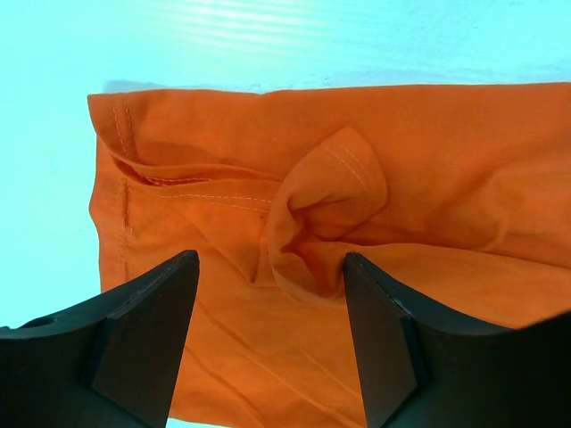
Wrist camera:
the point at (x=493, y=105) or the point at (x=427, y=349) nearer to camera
The point at (x=427, y=349).
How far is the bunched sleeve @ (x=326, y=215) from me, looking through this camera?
7.3 inches.
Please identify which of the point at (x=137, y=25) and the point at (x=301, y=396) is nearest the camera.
The point at (x=137, y=25).
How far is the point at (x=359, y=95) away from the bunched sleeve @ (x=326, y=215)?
2.5 inches.
